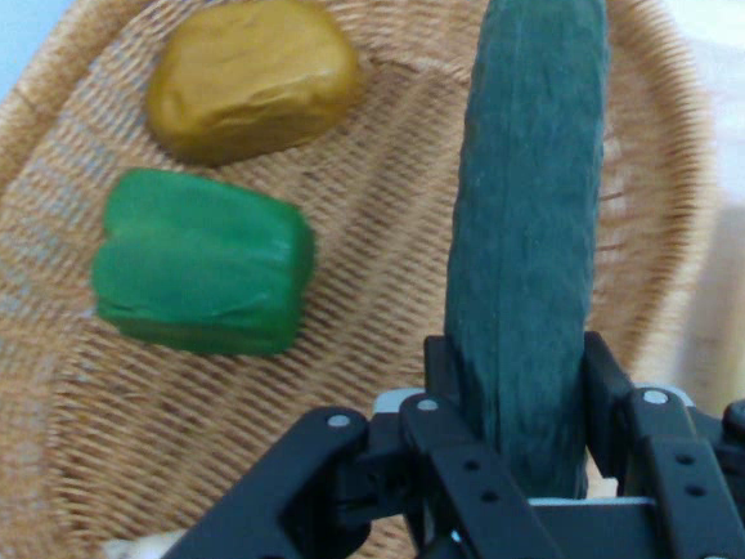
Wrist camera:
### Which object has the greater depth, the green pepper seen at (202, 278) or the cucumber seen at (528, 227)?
the green pepper

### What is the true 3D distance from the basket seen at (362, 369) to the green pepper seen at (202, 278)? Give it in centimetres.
8.1 cm

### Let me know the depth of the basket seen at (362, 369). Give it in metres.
0.335 m

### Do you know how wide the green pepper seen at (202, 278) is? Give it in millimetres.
80 mm

